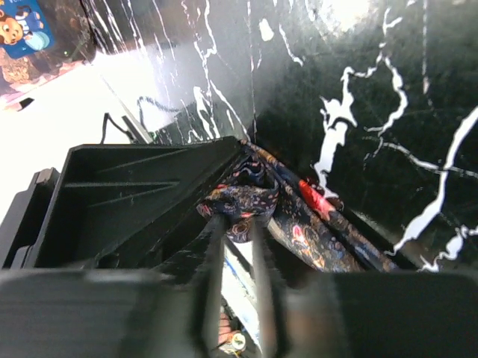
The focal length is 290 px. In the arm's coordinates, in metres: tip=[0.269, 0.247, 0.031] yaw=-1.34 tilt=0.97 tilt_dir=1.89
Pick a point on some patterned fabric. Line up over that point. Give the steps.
Patterned fabric: pixel (261, 188)
Going straight down, the gripper lands at: (238, 220)
Error right in the image ≈ -0.004 m
Error up in the image ≈ 0.011 m
Image right, in the arm's axes = (cos(yaw), sin(yaw)) = (cos(-1.34), sin(-1.34)) = (0.229, -0.973)
Image up, in the arm's axes = (-sin(yaw), cos(yaw)) = (0.973, 0.229)
Move = error right · image right + error up · image up = -0.004 · (0.229, -0.973) + 0.011 · (0.973, 0.229) = (0.010, 0.006) m
Goal = tip + move = (0.269, 0.247) + (0.010, 0.006) = (0.279, 0.253) m
Distance to move = √(0.010² + 0.006²) = 0.012 m
Lined up before moving (within 0.02 m)? 0.012 < 0.02, so yes
